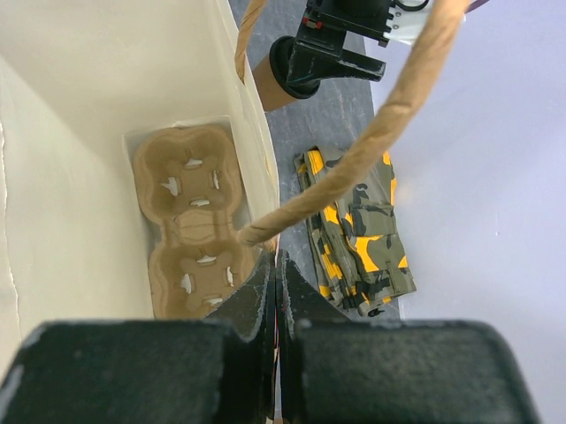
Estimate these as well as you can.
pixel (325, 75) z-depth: 398 mm
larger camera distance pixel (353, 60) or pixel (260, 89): Pixel (260, 89)
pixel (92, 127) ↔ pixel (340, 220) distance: 382 mm
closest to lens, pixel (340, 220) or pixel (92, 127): Pixel (92, 127)
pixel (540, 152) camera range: 554 mm
